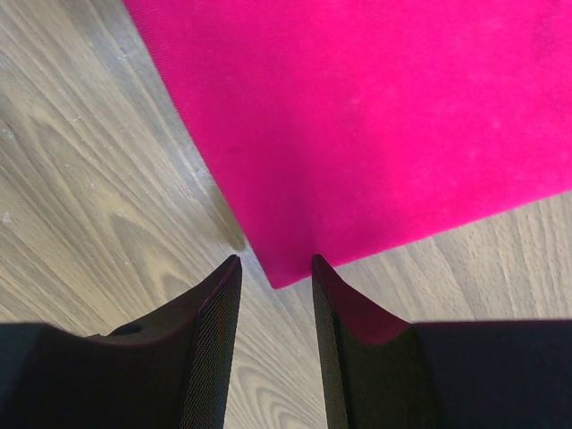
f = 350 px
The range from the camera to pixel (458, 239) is 16.2 cm.
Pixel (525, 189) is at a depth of 15.1 cm.
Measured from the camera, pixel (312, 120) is 13.3 cm away.
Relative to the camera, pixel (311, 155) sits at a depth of 14.0 cm.
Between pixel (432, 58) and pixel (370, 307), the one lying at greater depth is pixel (432, 58).
